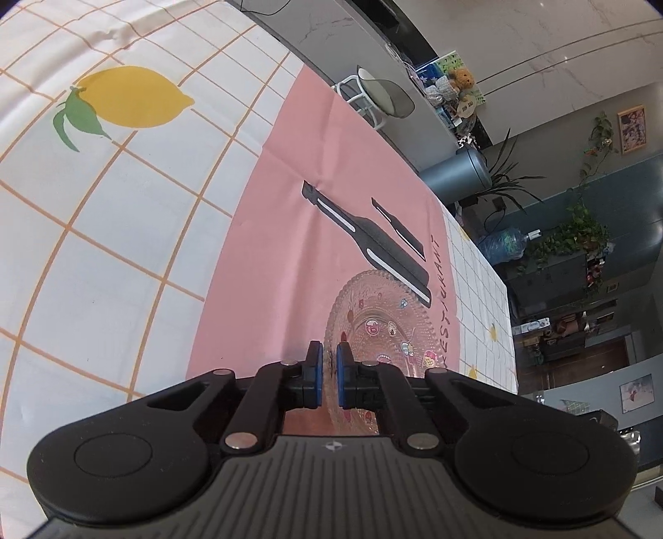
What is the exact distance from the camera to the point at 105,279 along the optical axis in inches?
3.90

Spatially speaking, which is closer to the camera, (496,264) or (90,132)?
(90,132)

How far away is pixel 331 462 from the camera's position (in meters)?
0.051

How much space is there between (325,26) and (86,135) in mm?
1393

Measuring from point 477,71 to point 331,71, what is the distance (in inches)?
33.37

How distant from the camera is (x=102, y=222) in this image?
0.103 m

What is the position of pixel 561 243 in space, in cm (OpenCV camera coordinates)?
(205.4, -29.9, 222.0)

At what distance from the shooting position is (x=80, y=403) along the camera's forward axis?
0.253 feet

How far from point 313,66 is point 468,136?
100.1 cm

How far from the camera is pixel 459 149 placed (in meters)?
1.535

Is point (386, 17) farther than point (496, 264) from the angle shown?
No

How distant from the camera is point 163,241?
12.5 cm

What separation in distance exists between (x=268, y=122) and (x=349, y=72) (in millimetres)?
1344

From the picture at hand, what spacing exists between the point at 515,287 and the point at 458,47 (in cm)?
233.7

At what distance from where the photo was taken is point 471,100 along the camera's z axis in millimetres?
1449

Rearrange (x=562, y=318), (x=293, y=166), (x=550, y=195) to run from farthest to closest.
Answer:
1. (x=562, y=318)
2. (x=550, y=195)
3. (x=293, y=166)

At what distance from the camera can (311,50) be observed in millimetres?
1140

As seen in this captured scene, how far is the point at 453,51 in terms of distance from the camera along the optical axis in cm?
124.5

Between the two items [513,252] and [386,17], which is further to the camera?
[513,252]

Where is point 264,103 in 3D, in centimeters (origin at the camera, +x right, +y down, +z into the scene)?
(-5.2, -13.1, 20.6)

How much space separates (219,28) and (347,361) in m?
0.278

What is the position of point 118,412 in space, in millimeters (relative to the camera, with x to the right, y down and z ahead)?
(-54, 34, 59)

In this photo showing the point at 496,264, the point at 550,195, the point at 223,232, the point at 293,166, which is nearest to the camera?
the point at 223,232
